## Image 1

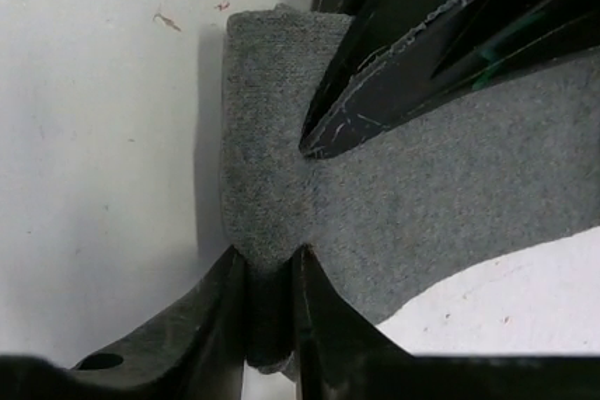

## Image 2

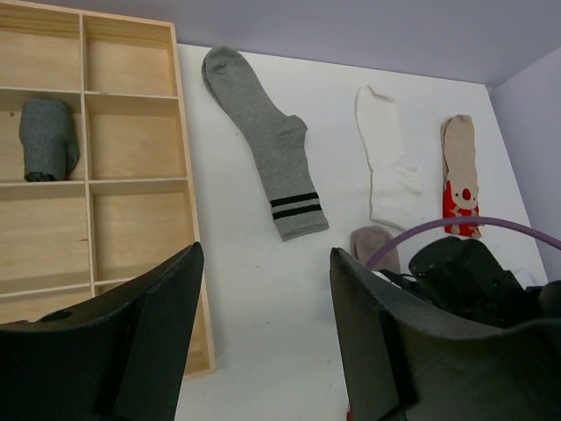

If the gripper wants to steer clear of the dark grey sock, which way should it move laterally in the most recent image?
right
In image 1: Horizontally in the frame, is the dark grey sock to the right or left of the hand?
right
